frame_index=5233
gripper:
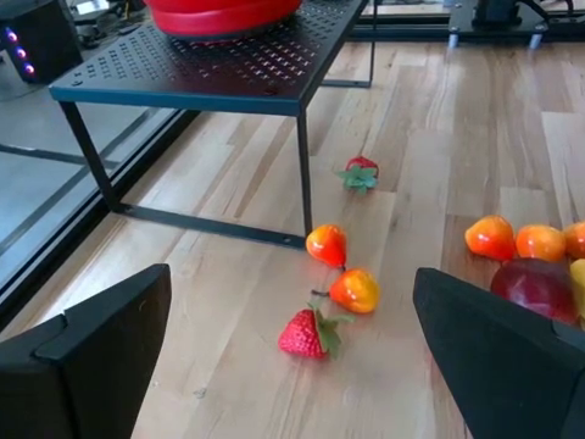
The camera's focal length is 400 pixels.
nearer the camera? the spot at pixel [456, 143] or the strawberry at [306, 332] The strawberry at [306, 332].
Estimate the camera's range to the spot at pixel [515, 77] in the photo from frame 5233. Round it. About 53 centimeters.
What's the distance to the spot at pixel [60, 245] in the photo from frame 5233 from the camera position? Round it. About 35 centimeters.
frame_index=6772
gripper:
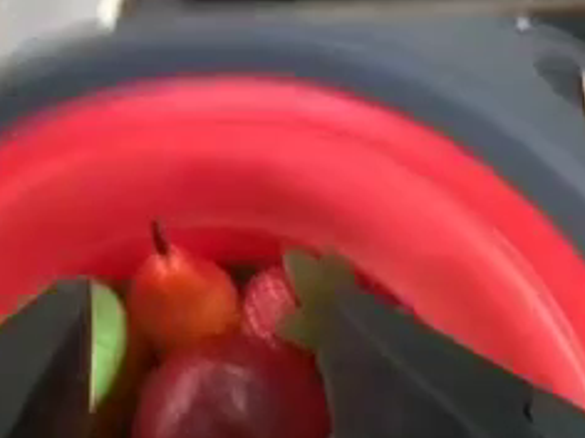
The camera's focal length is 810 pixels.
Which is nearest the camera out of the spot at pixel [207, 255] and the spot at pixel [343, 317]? The spot at pixel [343, 317].
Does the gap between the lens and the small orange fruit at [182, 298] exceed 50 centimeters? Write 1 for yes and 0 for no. 0
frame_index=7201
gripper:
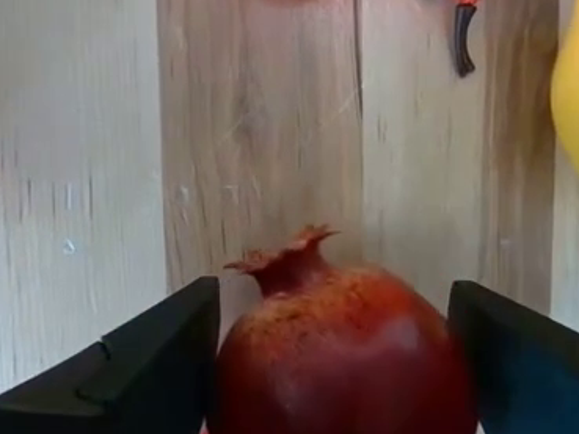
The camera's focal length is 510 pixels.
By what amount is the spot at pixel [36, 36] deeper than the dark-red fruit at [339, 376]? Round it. About 3 centimeters.
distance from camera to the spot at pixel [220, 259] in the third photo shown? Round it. About 11 centimeters.
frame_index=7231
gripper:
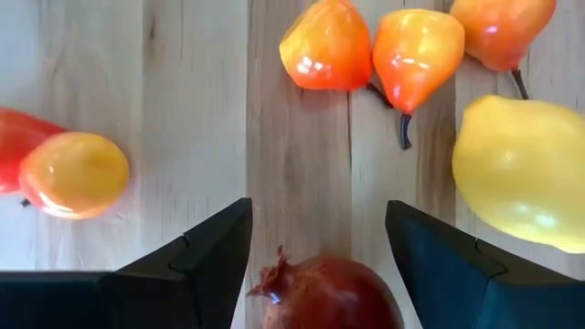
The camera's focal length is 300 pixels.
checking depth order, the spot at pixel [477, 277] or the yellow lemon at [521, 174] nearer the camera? The spot at pixel [477, 277].
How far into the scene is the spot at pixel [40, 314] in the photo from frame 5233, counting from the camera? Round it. About 31 centimeters.
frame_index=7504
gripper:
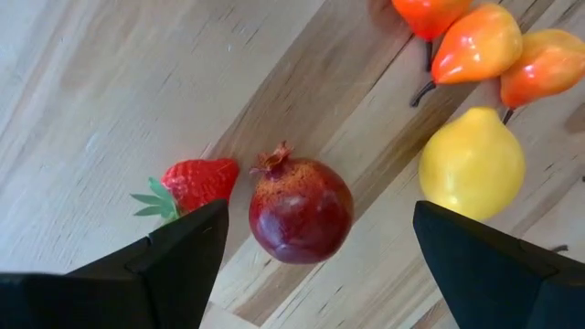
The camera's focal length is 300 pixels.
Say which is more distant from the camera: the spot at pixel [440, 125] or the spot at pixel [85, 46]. The spot at pixel [440, 125].
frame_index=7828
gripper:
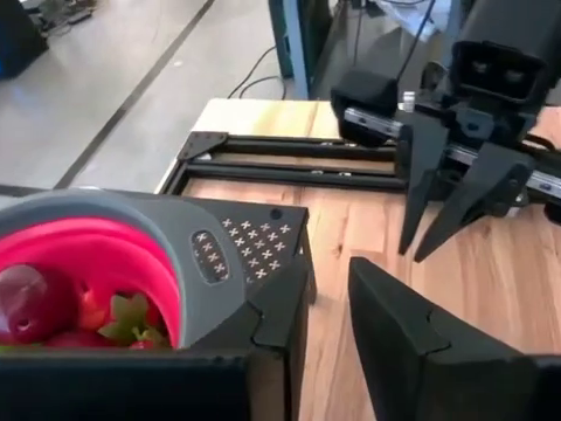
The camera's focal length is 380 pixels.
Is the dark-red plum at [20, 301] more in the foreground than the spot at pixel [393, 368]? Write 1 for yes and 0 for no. 0
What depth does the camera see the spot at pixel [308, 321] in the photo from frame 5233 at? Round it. About 26 centimeters.
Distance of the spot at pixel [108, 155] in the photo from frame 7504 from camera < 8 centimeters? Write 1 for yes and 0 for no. 0
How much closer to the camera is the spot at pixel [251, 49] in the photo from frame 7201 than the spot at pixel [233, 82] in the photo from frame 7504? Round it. 3 centimeters.
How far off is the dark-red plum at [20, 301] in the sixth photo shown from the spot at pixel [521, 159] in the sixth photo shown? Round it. About 28 centimeters.
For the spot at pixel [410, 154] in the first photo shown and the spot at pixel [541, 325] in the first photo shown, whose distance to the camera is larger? The spot at pixel [410, 154] in the first photo shown.
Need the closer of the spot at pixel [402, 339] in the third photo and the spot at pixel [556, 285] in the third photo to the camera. The spot at pixel [402, 339] in the third photo.
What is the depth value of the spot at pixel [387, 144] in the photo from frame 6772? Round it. About 19 centimeters.
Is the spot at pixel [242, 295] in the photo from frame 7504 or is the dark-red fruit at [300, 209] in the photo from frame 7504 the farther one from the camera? The spot at pixel [242, 295] in the photo from frame 7504.
